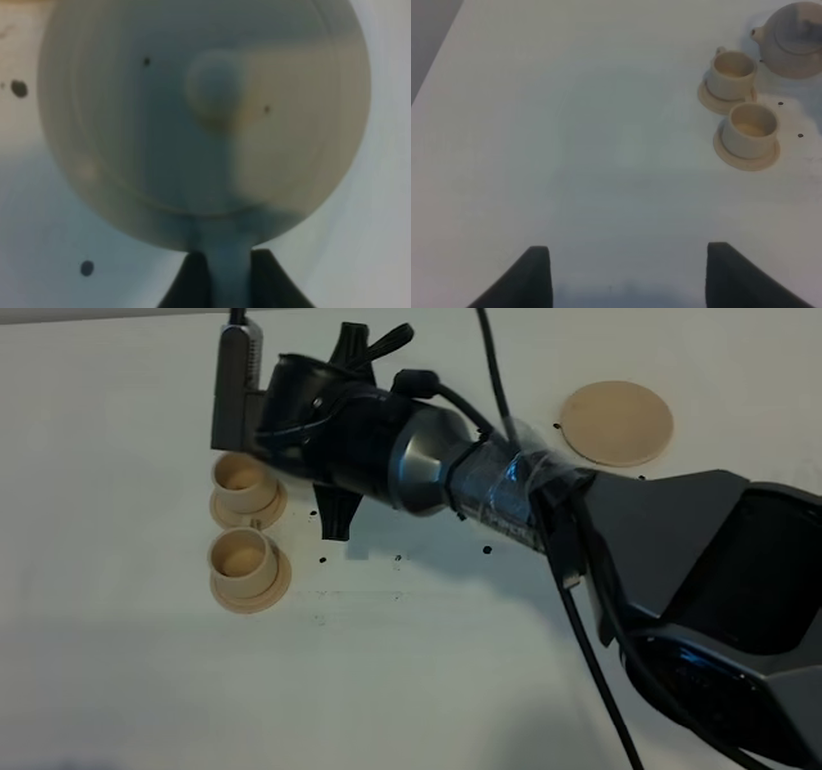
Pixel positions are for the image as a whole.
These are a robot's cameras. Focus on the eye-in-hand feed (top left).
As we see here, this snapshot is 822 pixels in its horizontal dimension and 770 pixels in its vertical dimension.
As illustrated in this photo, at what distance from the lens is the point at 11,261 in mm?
181

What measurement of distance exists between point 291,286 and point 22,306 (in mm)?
134

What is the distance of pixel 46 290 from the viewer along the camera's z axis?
0.624ft

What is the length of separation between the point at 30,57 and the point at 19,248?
7.5 centimetres

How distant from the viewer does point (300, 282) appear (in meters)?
0.29

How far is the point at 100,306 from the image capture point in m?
0.20

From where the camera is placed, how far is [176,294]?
9.3 centimetres

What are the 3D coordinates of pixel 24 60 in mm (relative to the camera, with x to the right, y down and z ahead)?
(-68, -35, 172)

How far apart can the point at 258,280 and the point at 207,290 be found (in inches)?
0.45

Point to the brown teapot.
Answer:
(205, 106)

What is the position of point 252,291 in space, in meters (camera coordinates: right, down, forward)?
(0.011, 0.031, 0.102)

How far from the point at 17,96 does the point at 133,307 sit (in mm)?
110

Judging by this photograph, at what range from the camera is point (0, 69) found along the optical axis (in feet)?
0.55

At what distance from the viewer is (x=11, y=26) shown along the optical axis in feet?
0.55

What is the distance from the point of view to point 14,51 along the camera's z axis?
6.68 inches
